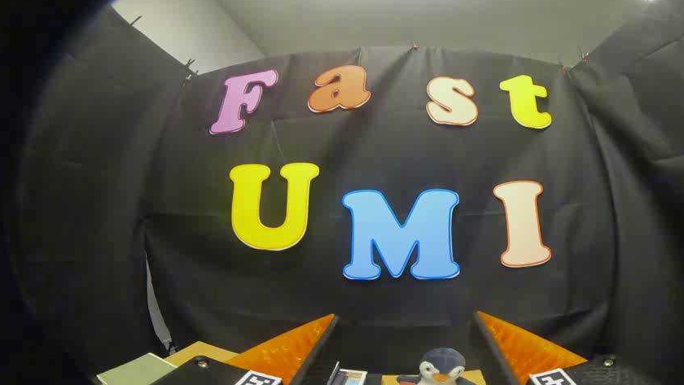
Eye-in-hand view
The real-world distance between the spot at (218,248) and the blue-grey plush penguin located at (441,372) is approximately 83 centimeters.
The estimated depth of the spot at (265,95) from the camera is 105 centimeters.
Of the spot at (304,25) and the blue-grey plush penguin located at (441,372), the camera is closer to the blue-grey plush penguin located at (441,372).
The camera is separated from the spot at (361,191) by 83 centimeters.
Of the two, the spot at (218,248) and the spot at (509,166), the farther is the spot at (218,248).
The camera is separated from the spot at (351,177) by 85 centimeters.
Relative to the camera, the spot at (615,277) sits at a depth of 47 centimeters.
